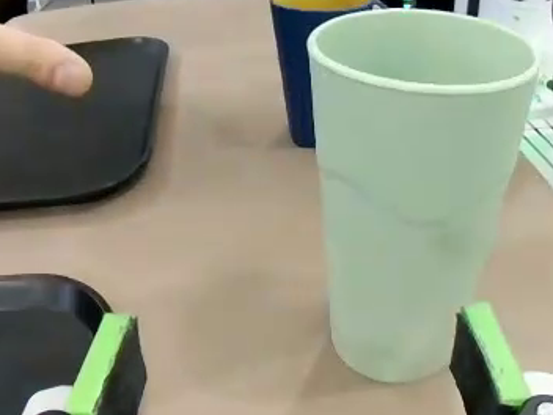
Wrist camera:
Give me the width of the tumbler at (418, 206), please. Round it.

About 3 inches

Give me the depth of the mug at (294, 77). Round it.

About 17 inches

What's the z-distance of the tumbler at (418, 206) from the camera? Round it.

About 8 inches

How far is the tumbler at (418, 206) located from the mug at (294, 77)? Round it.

About 10 inches

